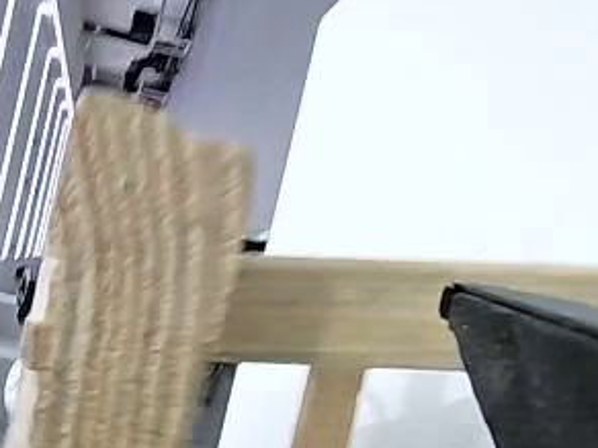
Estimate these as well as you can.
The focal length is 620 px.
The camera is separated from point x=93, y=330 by 115 millimetres.
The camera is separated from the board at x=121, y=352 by 116 millimetres.
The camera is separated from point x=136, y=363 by 116 millimetres.
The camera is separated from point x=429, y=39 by 559 millimetres.
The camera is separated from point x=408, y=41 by 599 millimetres.
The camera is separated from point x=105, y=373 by 114 millimetres.
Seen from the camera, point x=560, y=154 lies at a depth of 377 millimetres.
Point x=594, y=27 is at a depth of 382 millimetres.
